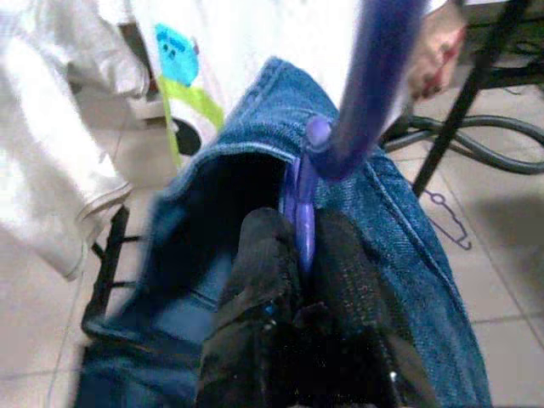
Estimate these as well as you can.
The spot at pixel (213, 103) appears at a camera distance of 18.9 inches.
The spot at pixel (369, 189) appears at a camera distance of 4.2 inches.
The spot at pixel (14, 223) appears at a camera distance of 15.2 inches.
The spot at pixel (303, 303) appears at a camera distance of 2.6 inches.
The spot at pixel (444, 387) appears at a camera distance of 3.6 inches.
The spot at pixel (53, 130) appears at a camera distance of 17.3 inches.
